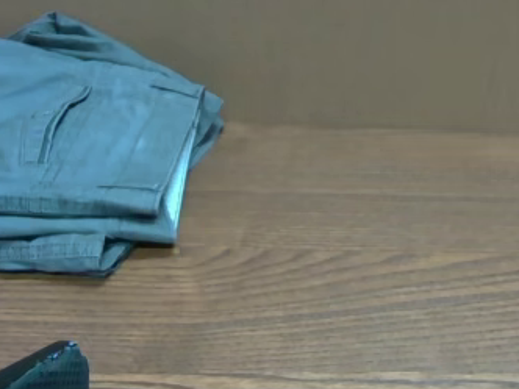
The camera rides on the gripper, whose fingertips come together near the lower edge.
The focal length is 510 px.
Q1. Please say distance from gripper finger tip until the fabric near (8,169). In inches, please.
A1. ~14.6 inches.

